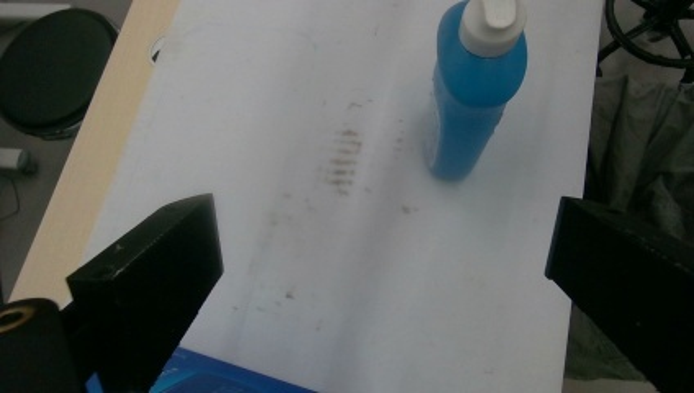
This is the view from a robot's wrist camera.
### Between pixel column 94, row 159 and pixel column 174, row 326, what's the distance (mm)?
472 mm.

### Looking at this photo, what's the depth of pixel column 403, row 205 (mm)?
363 mm.

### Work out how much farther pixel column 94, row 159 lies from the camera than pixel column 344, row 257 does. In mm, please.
89 mm.

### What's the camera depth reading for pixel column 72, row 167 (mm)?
449 mm.

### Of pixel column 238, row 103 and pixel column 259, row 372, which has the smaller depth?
Pixel column 259, row 372.

